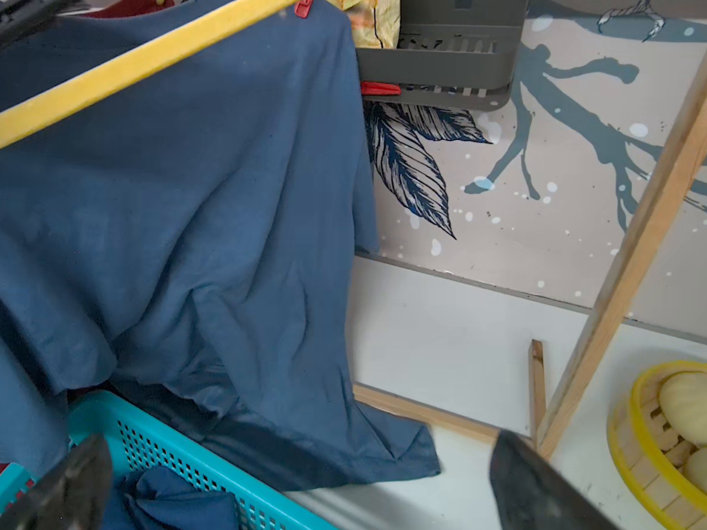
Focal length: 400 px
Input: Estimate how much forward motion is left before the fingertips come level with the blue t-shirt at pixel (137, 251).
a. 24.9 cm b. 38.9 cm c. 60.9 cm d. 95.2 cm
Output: a
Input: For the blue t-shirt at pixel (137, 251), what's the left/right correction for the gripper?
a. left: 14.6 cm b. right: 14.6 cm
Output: a
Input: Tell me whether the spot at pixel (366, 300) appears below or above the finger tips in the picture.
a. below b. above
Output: b
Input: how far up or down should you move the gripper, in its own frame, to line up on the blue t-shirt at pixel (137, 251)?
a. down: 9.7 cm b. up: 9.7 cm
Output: a
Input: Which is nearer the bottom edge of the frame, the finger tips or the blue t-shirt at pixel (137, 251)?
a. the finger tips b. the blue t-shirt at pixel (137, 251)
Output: a
